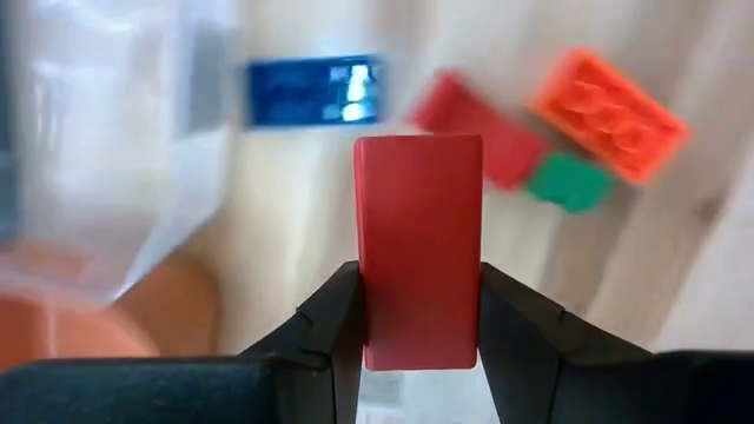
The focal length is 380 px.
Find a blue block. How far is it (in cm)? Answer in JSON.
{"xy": [308, 92], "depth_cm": 19.1}
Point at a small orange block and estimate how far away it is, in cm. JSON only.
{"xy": [590, 101], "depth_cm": 18.0}
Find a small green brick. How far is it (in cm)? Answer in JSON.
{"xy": [569, 183], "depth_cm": 18.0}
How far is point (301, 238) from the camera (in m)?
0.23
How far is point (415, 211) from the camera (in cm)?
9.1
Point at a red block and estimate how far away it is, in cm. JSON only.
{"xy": [417, 172], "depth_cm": 8.9}
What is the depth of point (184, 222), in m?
0.23
